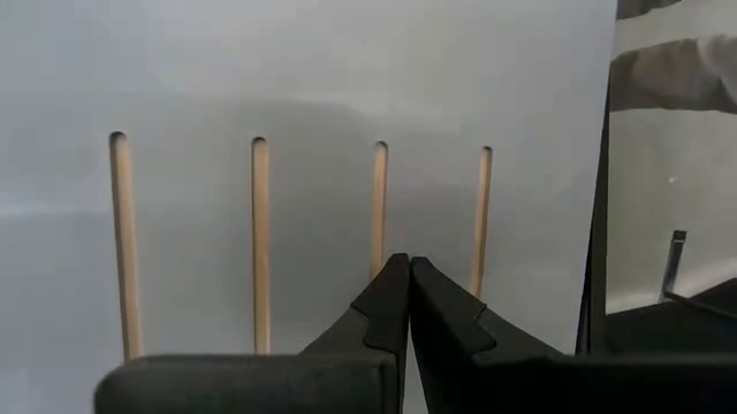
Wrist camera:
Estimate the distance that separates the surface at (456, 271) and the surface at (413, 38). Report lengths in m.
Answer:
about 0.072 meters
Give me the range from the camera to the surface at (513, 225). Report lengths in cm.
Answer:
about 12.0 centimeters
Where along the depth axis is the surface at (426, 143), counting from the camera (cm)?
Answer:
about 11.1 centimeters
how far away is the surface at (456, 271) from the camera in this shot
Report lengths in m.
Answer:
about 0.117 meters
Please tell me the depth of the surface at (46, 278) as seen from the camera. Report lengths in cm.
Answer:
about 9.5 centimeters
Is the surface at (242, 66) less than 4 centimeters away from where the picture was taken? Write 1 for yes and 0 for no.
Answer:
0
